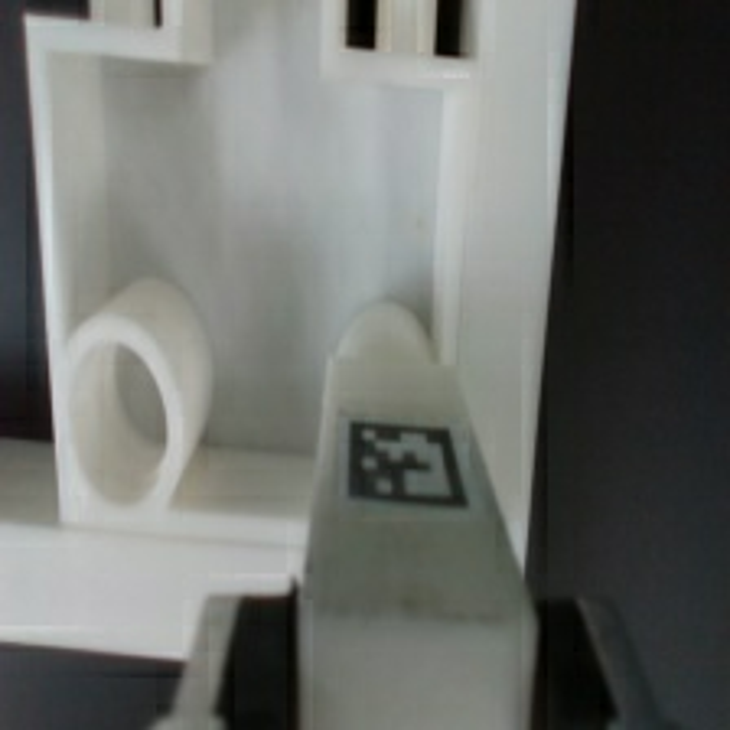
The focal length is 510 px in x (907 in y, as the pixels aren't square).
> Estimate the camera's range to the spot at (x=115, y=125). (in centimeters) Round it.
16 centimeters or so.
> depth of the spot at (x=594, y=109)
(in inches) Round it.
I'd say 6 inches.
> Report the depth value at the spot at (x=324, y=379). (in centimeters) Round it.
17 centimeters or so.
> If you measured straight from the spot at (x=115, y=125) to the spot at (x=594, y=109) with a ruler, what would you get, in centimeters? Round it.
The distance is about 14 centimeters.
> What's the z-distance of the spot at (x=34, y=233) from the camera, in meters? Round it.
Somewhere near 0.16 meters.
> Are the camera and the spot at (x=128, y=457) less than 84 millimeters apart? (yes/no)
no
